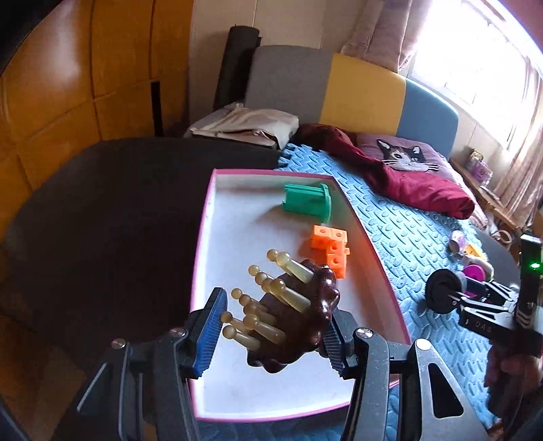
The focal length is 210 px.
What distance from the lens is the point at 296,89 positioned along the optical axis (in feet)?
2.56

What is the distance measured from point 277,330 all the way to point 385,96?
1.06 meters

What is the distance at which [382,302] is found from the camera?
19.0cm

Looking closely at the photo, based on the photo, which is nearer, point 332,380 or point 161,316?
point 332,380

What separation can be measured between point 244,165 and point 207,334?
13.93 inches

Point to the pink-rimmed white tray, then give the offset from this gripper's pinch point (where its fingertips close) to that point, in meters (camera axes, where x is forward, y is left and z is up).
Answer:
(237, 389), offset (0.003, 0.026, -0.089)

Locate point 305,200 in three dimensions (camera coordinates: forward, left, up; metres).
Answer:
(0.267, -0.047, 0.046)

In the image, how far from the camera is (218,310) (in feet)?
0.32

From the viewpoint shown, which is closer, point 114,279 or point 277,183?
point 114,279

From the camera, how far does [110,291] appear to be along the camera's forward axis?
0.602ft

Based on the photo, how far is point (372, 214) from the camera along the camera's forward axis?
12.38 inches

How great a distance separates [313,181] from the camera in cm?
31.2

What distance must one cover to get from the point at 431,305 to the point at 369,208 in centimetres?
19.1

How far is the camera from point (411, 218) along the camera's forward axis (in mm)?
329

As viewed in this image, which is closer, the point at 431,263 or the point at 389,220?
the point at 431,263

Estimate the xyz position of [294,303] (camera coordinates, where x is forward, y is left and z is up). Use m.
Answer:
(0.085, -0.011, -0.028)

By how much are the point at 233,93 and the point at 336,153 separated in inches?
30.97

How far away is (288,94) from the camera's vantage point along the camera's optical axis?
0.80m
